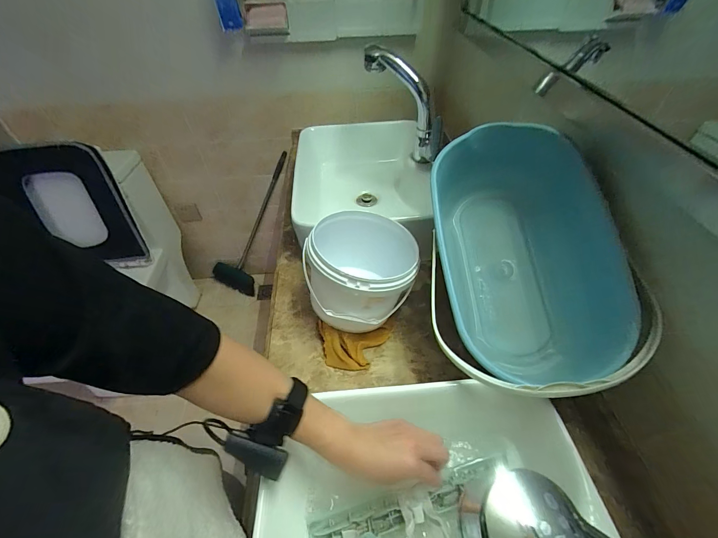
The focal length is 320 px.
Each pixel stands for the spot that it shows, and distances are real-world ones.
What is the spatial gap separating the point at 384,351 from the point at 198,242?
45.98 inches

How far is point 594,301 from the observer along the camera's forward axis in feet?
1.826

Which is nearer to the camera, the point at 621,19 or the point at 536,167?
the point at 536,167

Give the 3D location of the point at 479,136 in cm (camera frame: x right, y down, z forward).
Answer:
(20.6, -22.7, 55.3)

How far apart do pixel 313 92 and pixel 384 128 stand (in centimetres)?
30.2

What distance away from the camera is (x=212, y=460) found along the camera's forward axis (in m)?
0.435

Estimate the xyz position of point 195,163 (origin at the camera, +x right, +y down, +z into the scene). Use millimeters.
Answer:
(-604, -390, 1192)

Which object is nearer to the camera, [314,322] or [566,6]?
[314,322]

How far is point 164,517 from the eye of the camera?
291mm

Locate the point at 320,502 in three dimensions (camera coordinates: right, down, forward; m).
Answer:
(-0.049, 0.303, 0.418)

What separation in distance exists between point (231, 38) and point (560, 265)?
3.470 feet

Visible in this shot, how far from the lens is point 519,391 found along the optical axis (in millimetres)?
382

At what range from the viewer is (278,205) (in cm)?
131.5

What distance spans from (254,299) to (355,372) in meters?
1.076

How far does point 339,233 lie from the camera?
64.8 centimetres

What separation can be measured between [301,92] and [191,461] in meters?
1.060

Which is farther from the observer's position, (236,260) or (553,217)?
(236,260)

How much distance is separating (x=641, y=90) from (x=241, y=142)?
1.450 metres

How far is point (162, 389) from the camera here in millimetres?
294

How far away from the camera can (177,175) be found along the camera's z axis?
1229 mm

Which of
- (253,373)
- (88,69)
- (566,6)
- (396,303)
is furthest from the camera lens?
(88,69)

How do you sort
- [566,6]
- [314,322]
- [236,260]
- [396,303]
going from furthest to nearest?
[236,260] → [566,6] → [314,322] → [396,303]

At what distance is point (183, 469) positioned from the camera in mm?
364
